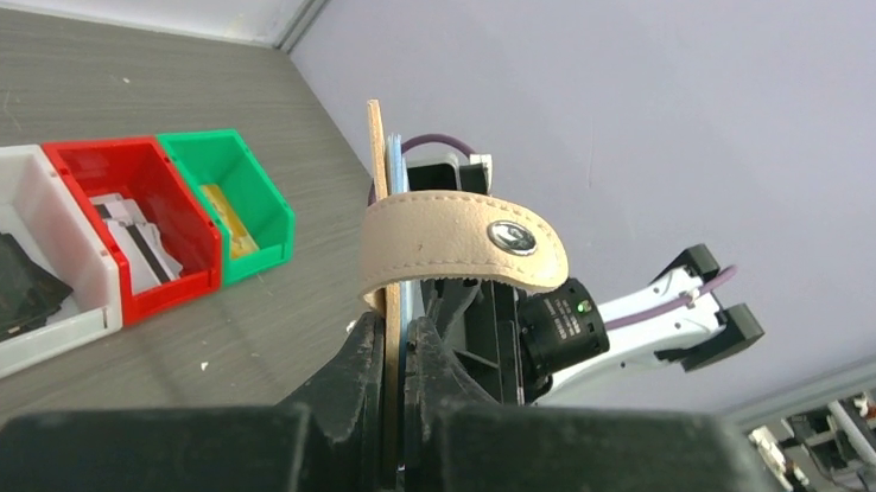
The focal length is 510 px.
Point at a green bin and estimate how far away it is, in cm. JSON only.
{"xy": [213, 158], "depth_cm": 65.3}
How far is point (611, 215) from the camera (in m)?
0.81
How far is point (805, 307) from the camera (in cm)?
70.8
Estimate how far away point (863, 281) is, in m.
0.67
